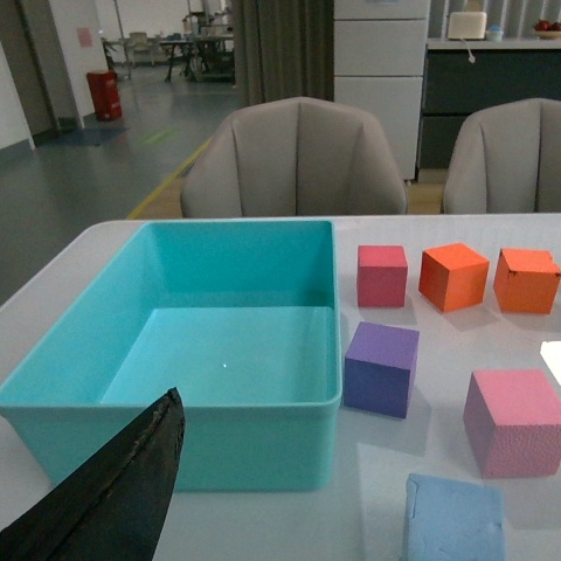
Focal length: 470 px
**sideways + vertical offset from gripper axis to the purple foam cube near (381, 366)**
right by 0.045 metres, down by 0.187 metres

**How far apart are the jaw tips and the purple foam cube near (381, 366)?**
0.301 metres

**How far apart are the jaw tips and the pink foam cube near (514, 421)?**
0.285 metres

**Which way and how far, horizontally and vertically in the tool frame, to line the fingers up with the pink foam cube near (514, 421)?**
right by 0.135 metres, down by 0.186 metres

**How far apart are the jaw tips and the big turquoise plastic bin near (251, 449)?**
0.249 metres

